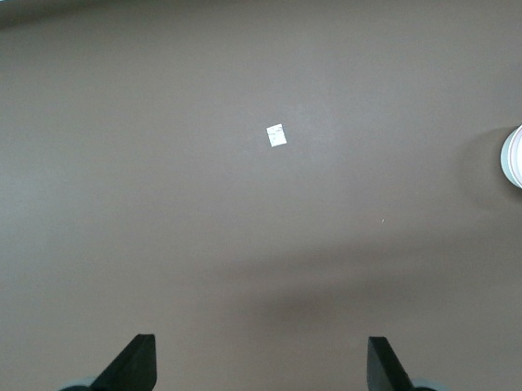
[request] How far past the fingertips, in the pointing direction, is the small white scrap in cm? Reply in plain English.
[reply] Depth-wise, along the approach, the small white scrap lies in front of the fingers by 40.1 cm.
